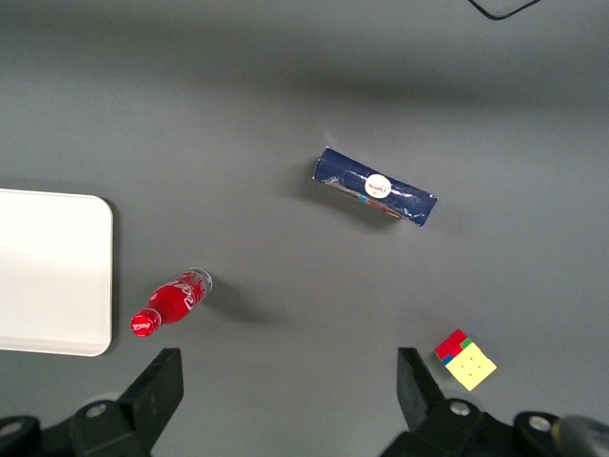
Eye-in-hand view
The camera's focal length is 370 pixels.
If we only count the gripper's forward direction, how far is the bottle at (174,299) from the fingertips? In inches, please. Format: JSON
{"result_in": 12.4}
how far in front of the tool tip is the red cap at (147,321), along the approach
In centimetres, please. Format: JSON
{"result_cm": 25.6}
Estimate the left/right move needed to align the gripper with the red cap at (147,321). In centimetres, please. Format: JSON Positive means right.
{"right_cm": -17.8}
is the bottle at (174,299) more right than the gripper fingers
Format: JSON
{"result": false}
